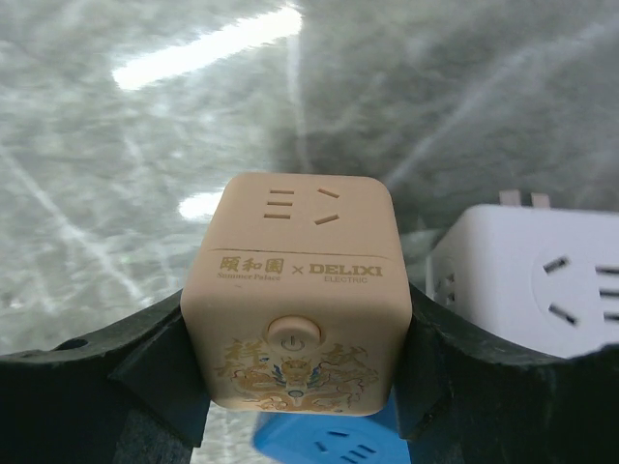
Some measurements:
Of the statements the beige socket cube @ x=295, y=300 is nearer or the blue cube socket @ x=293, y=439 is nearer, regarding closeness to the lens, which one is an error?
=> The blue cube socket is nearer
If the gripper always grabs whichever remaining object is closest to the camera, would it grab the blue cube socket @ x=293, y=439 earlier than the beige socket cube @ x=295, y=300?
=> No
